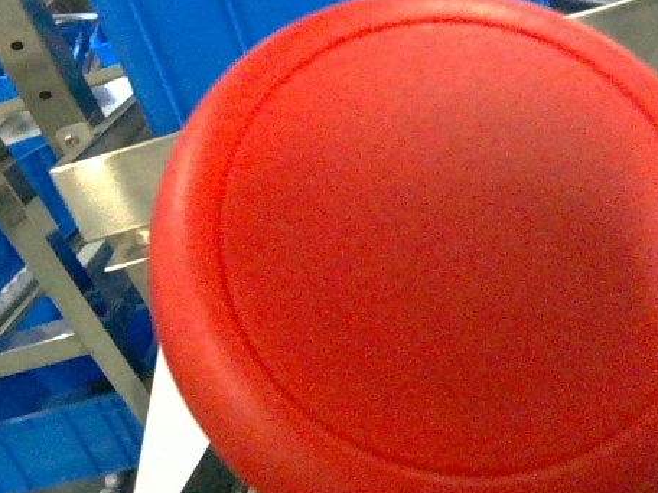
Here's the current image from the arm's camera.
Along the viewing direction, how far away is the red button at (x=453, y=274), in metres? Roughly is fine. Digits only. 0.06
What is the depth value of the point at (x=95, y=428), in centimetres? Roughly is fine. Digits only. 101
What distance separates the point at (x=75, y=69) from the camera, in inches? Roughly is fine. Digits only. 23
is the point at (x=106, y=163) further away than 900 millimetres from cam Nope.
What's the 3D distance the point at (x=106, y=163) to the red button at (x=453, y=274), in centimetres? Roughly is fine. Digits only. 45
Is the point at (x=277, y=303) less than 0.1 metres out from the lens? Yep.
